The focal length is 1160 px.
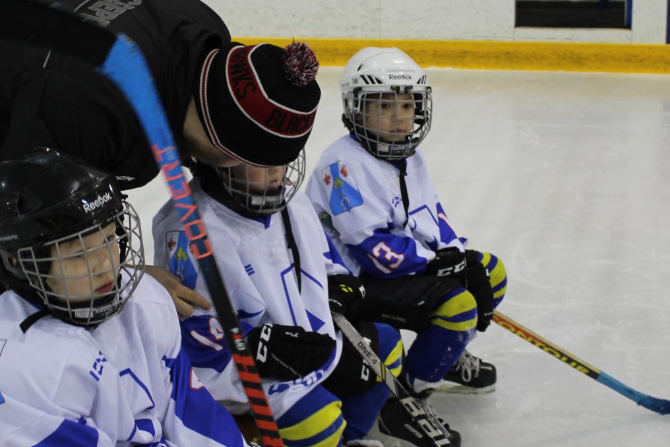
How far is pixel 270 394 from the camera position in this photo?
2016 millimetres

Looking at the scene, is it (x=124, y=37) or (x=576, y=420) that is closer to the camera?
(x=124, y=37)

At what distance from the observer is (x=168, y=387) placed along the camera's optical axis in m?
1.70

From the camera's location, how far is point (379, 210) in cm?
256

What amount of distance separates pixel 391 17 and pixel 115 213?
18.9ft

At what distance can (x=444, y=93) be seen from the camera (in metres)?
6.32

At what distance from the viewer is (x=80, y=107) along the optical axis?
5.66ft

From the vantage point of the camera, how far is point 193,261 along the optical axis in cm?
200

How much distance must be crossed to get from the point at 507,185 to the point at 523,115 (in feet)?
4.34

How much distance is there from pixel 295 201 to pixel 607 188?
254 cm

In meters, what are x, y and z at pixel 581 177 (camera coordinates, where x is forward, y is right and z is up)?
(4.60, 0.97, 0.18)

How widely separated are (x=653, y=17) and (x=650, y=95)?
29.8 inches

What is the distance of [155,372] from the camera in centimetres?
168

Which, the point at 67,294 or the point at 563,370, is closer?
the point at 67,294

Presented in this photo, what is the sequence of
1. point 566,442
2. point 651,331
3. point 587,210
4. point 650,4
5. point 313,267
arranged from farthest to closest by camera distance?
point 650,4 > point 587,210 > point 651,331 > point 566,442 > point 313,267

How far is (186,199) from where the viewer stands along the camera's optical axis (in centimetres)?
171

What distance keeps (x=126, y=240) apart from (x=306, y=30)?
18.9ft

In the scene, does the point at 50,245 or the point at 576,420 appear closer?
the point at 50,245

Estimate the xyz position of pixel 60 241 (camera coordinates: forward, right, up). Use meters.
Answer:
(1.51, -0.36, -0.02)

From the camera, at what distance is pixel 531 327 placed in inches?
126

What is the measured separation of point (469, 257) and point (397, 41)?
4630mm

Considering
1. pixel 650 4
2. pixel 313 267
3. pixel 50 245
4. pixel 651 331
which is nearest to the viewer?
pixel 50 245

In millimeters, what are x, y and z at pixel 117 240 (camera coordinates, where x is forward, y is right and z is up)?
(1597, -301, -23)
